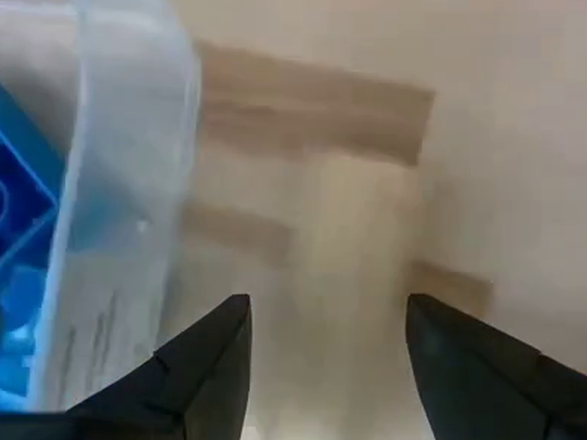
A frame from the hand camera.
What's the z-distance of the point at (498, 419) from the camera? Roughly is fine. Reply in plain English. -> The estimated depth of the point at (498, 419) from the camera is 69mm.
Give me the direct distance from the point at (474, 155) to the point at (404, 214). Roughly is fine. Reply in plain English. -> The distance from the point at (474, 155) to the point at (404, 214) is 22mm.
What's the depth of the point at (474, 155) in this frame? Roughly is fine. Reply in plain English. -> The distance from the camera to the point at (474, 155) is 118mm.
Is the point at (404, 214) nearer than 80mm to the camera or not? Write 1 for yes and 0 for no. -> 0
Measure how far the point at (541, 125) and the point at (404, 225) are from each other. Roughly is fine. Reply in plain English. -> The distance of the point at (541, 125) from the point at (404, 225) is about 40mm.
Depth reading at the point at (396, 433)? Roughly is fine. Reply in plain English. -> Relative to the camera, the point at (396, 433) sits at a depth of 116mm.
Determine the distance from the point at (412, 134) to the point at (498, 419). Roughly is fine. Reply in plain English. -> In the real scene, the point at (412, 134) and the point at (498, 419) are separated by 72mm, point to point.
